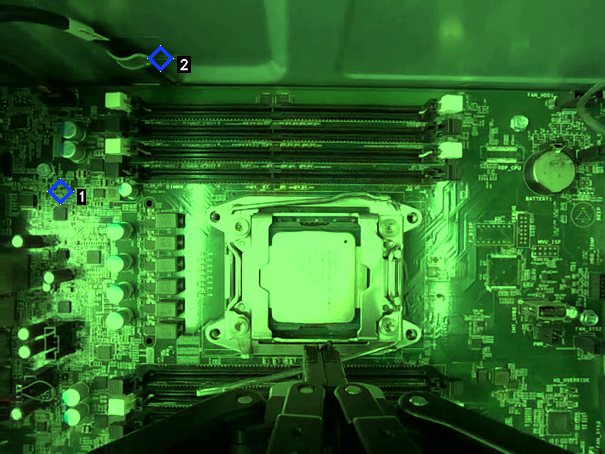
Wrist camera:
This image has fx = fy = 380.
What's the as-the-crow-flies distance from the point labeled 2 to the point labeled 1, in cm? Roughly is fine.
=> As the crow flies, the point labeled 2 to the point labeled 1 is 8cm.
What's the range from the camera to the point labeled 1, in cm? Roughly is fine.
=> From the lens, the point labeled 1 is about 18cm away.
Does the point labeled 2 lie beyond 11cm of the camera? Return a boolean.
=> True
